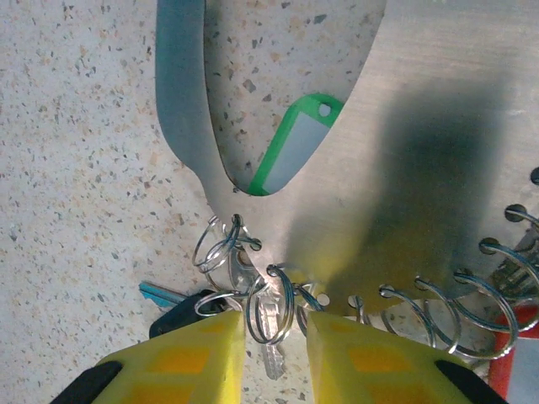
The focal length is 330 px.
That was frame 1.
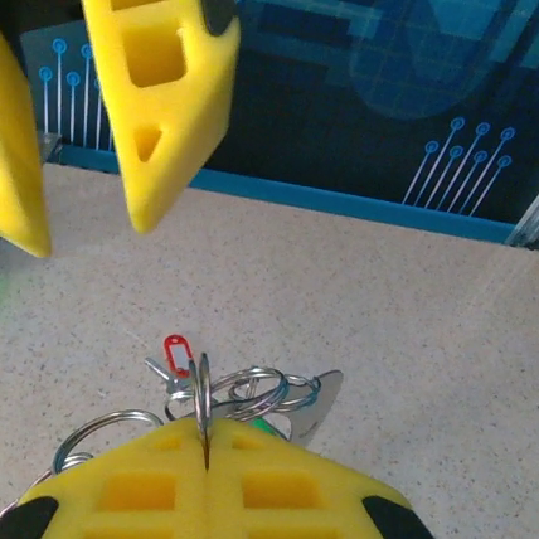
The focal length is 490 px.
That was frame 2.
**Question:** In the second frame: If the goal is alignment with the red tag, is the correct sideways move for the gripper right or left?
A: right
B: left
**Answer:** B

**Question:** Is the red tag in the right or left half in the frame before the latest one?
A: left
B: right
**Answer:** B

